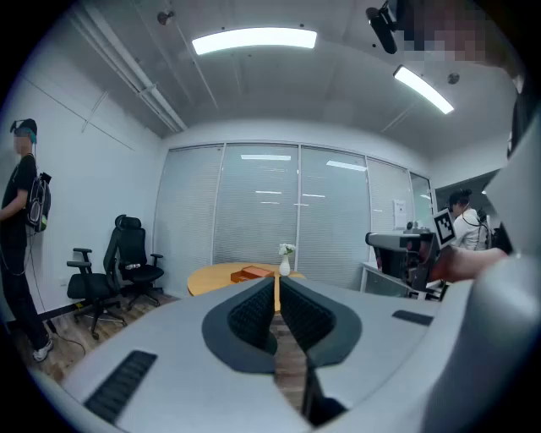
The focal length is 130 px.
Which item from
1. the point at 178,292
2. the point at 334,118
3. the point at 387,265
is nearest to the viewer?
the point at 387,265

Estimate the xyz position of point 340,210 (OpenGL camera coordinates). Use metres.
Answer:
(0.917, 0.069, -1.609)

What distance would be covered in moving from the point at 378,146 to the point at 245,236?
2.701 m

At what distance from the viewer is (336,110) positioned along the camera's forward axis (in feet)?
5.841

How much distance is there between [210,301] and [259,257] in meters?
1.565

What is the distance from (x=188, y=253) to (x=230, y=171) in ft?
4.201

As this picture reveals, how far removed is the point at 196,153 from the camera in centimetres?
169.2

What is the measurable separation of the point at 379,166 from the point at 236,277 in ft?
8.496

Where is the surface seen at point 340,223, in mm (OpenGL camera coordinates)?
(907, -114, -1591)

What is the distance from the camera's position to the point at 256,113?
5.784 ft

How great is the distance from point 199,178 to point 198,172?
0.086 meters

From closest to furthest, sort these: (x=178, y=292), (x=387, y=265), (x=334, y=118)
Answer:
1. (x=387, y=265)
2. (x=178, y=292)
3. (x=334, y=118)

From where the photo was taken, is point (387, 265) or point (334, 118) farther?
point (334, 118)

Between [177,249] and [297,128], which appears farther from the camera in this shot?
[297,128]

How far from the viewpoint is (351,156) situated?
66.86 inches

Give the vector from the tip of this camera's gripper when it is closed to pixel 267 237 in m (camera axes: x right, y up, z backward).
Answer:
(-0.070, -0.223, -1.471)

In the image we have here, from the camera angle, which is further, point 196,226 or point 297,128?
point 297,128

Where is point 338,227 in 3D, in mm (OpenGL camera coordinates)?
(880, -170, -1585)

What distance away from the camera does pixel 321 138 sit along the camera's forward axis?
173.0 centimetres

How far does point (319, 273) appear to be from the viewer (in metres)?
1.524

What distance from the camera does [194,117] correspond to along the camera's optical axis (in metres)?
1.744

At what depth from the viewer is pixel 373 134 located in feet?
5.752

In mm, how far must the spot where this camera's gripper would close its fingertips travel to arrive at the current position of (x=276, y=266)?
1394

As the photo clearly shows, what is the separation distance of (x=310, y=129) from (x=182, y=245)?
258.4 centimetres

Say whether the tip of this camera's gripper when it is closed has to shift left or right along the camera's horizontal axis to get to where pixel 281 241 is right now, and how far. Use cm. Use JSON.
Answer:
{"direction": "right", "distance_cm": 11.0}

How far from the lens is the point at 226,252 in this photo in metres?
1.562

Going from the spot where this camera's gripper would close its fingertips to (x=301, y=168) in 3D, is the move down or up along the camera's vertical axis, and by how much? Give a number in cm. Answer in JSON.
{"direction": "up", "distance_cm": 69.1}
